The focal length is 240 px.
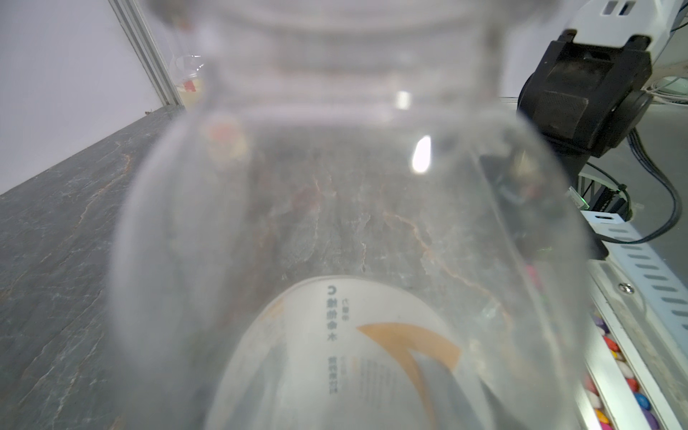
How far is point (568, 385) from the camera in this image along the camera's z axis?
167 millimetres

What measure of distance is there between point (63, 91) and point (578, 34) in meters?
0.77

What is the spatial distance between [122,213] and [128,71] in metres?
0.45

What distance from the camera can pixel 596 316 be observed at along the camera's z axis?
0.20 metres

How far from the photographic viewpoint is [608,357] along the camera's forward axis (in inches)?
7.06

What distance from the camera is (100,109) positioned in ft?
1.67

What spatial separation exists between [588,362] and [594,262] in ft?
0.32

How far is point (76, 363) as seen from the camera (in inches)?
7.47

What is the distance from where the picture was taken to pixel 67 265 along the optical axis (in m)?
0.26

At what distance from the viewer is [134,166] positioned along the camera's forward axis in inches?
15.71

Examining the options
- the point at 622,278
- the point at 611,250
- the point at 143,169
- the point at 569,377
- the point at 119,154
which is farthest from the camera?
the point at 119,154

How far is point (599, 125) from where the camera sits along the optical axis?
180 mm

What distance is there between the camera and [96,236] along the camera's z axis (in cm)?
28.8

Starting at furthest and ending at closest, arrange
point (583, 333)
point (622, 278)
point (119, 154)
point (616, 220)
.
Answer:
point (119, 154), point (616, 220), point (622, 278), point (583, 333)

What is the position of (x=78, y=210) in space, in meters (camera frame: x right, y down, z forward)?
(-0.360, -0.001, 0.323)

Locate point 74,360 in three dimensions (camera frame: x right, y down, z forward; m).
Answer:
(-0.216, 0.110, 0.192)

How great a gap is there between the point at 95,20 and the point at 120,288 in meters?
0.59

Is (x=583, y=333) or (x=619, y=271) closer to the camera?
(x=583, y=333)

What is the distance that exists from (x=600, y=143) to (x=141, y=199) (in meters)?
0.49

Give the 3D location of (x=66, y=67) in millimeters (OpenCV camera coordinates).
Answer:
(-530, -255, 456)

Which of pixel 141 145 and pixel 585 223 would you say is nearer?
pixel 585 223

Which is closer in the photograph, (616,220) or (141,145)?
(616,220)
